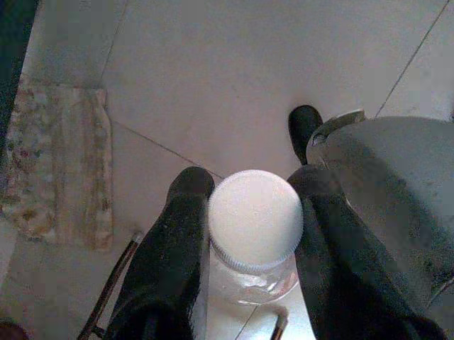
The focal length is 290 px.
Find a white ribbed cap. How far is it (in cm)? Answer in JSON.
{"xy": [254, 207], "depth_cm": 8.0}
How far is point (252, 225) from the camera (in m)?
0.079
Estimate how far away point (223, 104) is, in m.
0.619
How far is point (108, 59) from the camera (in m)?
0.645
